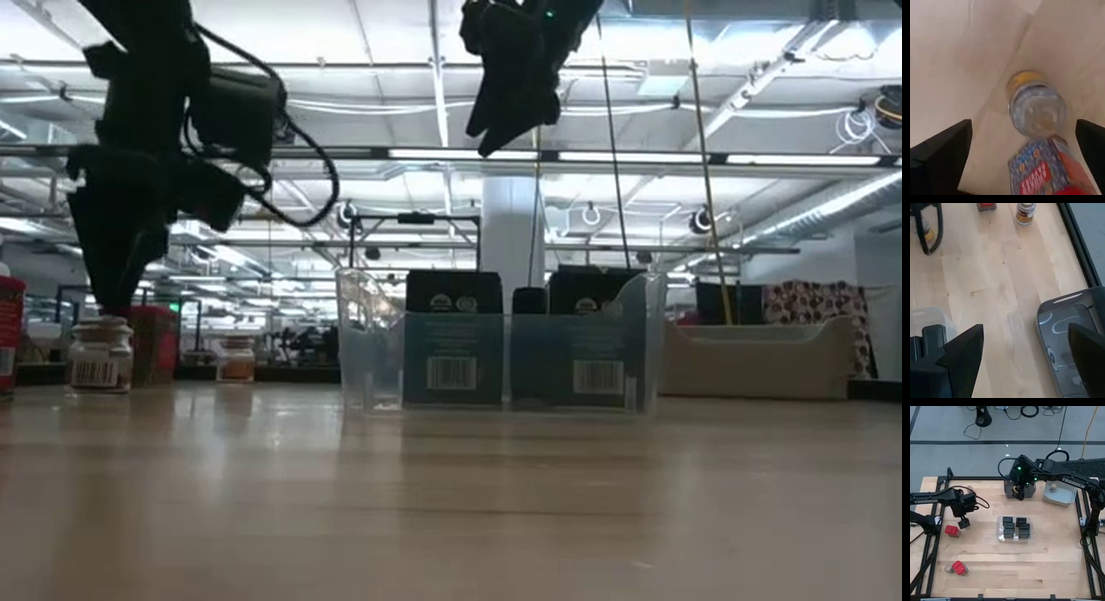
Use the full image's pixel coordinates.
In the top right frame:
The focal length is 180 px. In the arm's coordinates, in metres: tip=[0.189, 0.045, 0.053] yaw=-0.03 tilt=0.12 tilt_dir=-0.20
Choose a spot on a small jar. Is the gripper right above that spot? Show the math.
Small jar: at (1037, 108)
Going straight down, the gripper lands at: (1020, 121)
Error right in the image: about 0.012 m
Error up in the image: about 0.009 m
Image right, in the arm's axes = (cos(yaw), sin(yaw)) = (cos(-0.03), sin(-0.03)) = (1.000, -0.030)
Image up, in the arm's axes = (-sin(yaw), cos(yaw)) = (0.030, 1.000)
Move = error right * image right + error up * image up = 0.012 * (1.000, -0.030) + 0.009 * (0.030, 1.000) = (0.012, 0.009) m
Target = tip + move = (0.189, 0.045) + (0.012, 0.009) = (0.201, 0.054) m
Distance to move = sqrt(0.012^2 + 0.009^2) = 0.015 m
Lined up (within 0.02 m)? 0.015 < 0.02, so yes
